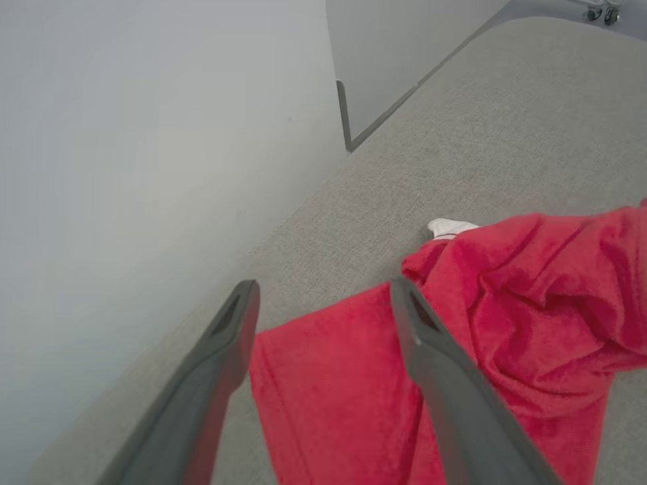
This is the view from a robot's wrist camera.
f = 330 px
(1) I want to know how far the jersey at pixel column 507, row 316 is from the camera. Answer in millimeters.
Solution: Looks like 219 mm.
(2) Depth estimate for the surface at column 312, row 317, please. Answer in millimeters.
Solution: Estimated at 255 mm.
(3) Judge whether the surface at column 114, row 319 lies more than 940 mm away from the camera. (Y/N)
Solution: N.
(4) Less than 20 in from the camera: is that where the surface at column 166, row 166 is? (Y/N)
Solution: Y.
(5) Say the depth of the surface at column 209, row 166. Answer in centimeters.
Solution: 38.6 cm from the camera.
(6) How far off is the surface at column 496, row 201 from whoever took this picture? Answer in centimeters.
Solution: I'd say 28.5 cm.
